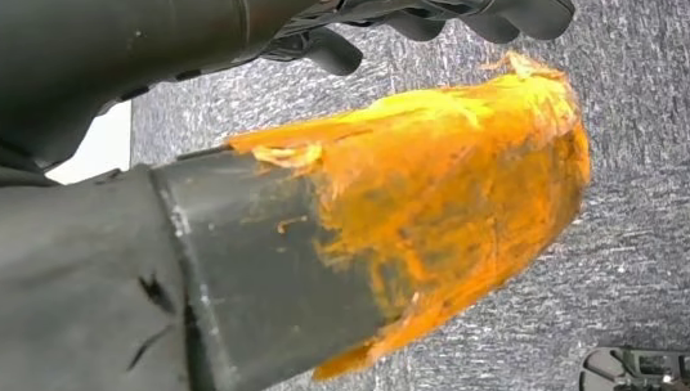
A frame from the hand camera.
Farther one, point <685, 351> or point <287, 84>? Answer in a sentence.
The more distant is point <287, 84>.
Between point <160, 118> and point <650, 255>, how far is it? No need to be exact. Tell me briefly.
About 96 centimeters apart.
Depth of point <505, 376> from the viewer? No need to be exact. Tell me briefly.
Estimated at 63 centimeters.
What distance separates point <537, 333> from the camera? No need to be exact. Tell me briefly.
Somewhere near 60 centimeters.
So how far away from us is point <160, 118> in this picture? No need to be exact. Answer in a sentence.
I'd say 118 centimeters.
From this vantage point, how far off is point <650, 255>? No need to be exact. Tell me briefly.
Around 52 centimeters.
